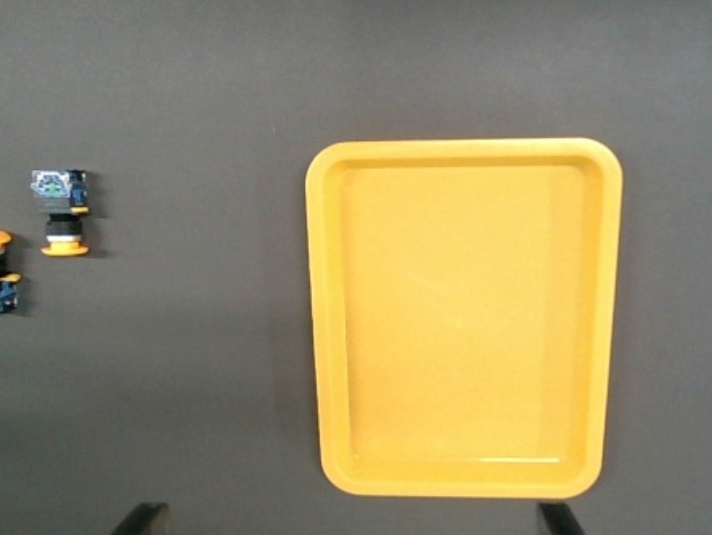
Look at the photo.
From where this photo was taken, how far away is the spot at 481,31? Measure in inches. Its depth is about 20.8 inches.
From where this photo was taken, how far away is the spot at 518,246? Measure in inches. Its depth is about 21.9 inches.
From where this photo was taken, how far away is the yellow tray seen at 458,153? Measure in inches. Its depth is about 20.6 inches.
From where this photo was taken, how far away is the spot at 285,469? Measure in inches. Its depth is about 24.9 inches.
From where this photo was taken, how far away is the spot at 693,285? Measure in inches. Its depth is about 21.4 inches.
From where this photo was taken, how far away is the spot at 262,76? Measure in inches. Its depth is about 22.0 inches.
